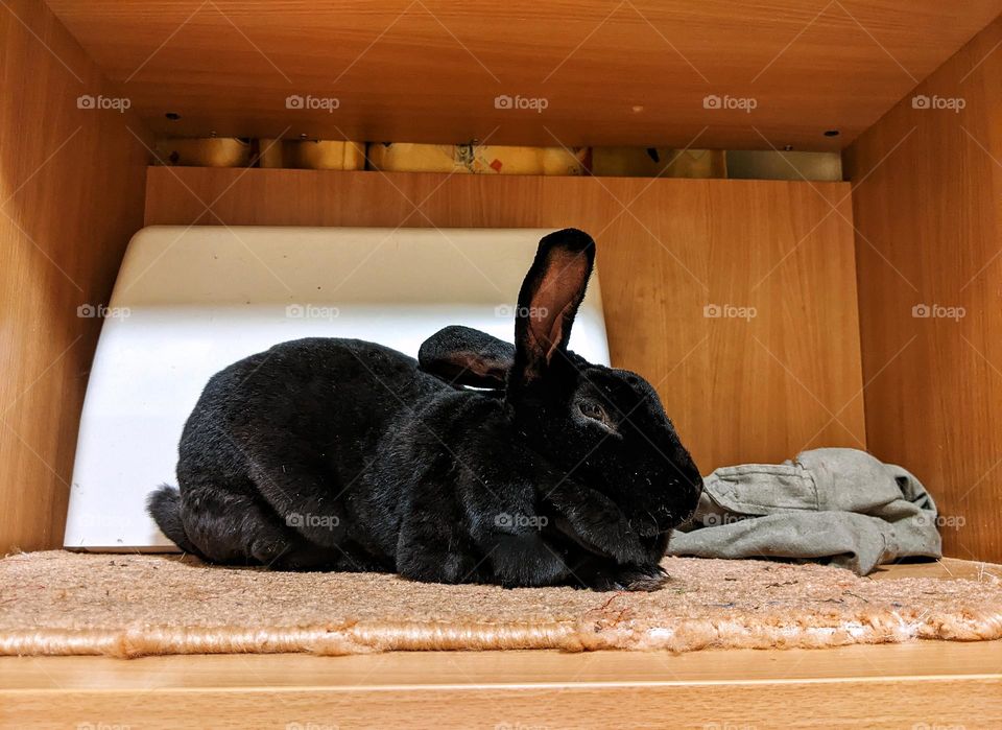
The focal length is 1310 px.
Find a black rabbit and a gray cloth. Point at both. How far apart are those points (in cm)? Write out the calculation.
Black rabbit: pixel (437, 454), depth ~ 89.7 cm
Gray cloth: pixel (814, 512), depth ~ 107.1 cm
Difference in the image plane ~ 30.6 cm
Depth difference = 107.1 - 89.7 = 17.4 cm
Distance = sqrt(difference in the image plane**2 + depth difference**2) = sqrt(30.6**2 + 17.4**2) = 35.2 cm
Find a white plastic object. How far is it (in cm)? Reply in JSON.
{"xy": [264, 309], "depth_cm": 113.1}
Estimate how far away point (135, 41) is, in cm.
107.4
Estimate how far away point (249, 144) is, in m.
1.26
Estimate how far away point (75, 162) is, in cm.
108.9
